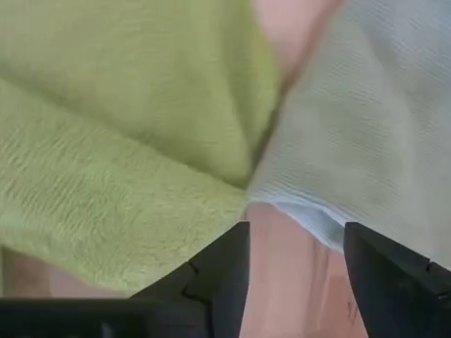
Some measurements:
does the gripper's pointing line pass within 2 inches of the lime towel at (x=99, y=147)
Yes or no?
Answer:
no
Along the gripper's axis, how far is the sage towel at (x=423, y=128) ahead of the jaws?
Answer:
The sage towel at (x=423, y=128): 4.1 inches.
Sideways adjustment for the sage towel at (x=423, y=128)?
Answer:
It comes to 3.5 inches right.
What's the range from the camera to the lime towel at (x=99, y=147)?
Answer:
Depth: 5.9 inches.
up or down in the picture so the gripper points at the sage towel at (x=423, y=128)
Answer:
The gripper should go up.
